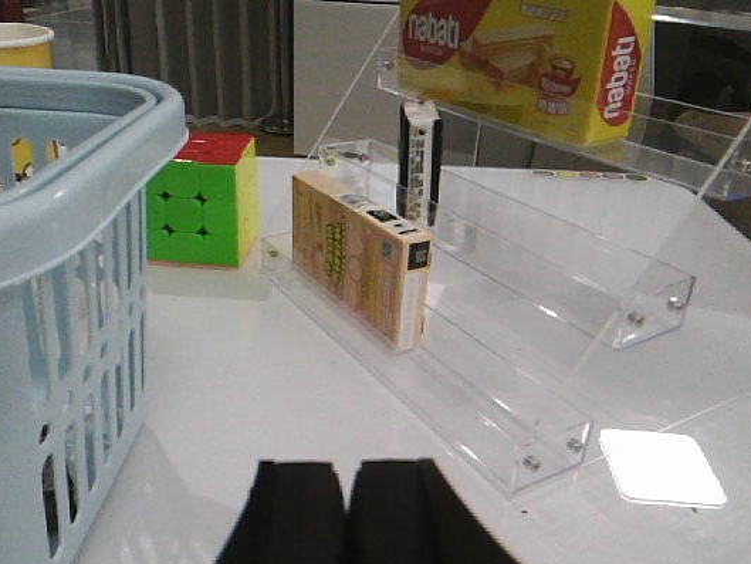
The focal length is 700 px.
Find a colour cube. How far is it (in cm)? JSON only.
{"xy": [205, 199], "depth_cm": 56.8}
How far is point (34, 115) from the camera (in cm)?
35.1
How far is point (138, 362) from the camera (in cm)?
37.1
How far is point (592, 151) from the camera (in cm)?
42.0
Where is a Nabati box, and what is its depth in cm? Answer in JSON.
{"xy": [524, 58], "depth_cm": 43.8}
